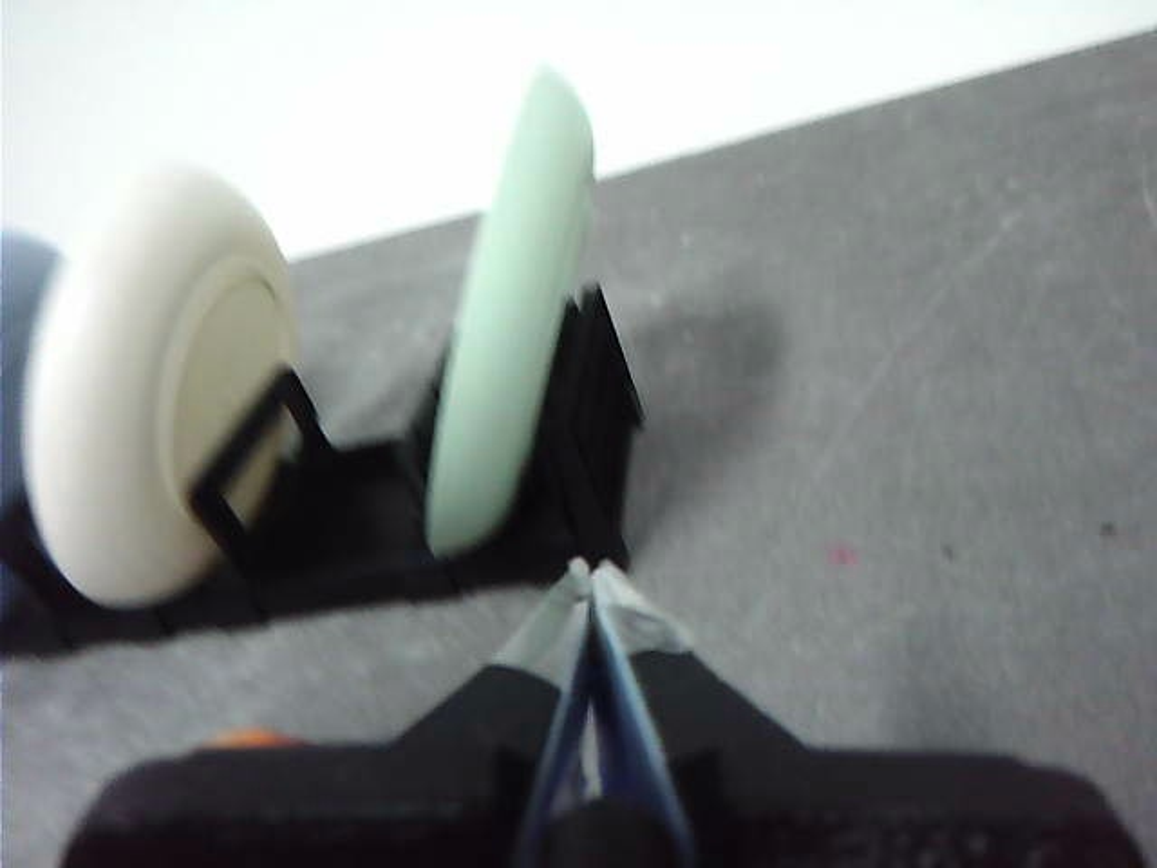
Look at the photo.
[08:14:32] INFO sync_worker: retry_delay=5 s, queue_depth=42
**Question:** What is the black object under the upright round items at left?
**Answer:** It is a black rack holding what look like plates or shallow dishes.

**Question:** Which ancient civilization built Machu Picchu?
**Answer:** The Inca

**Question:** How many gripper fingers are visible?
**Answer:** There are two gripper fingers.

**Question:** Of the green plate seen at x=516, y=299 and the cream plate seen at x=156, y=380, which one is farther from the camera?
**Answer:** the cream plate

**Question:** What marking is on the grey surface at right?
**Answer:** There is a small pinkish-red spot on it, along with some small dark specks.

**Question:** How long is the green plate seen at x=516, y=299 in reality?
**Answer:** 177 mm

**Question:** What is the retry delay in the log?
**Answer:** 5 s

